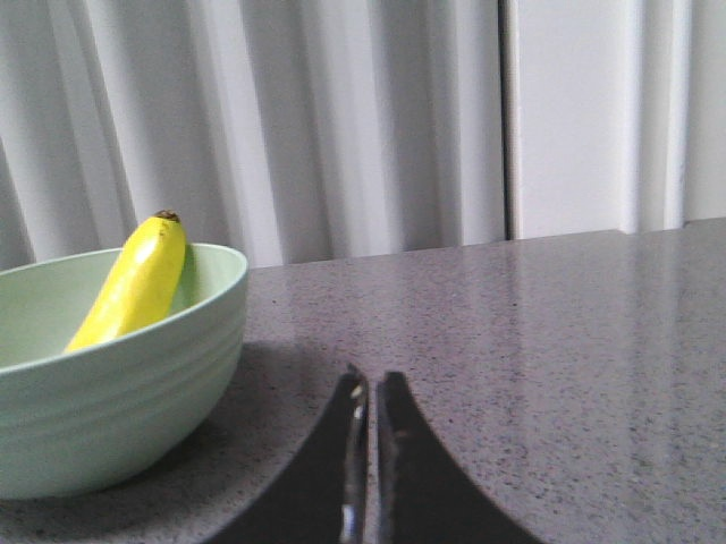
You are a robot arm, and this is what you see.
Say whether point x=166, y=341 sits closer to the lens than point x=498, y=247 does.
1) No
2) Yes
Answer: 2)
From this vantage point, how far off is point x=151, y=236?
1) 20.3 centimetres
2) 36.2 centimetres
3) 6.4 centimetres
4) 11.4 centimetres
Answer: 2)
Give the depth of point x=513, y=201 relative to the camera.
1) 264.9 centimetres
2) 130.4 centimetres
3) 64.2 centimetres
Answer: 3)
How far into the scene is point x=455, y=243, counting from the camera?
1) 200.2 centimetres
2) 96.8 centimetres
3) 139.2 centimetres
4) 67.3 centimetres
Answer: 4)
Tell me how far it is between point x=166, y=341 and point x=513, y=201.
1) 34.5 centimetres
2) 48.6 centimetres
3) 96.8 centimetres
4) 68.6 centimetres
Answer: 2)
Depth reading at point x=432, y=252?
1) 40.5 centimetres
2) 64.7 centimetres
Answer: 2)
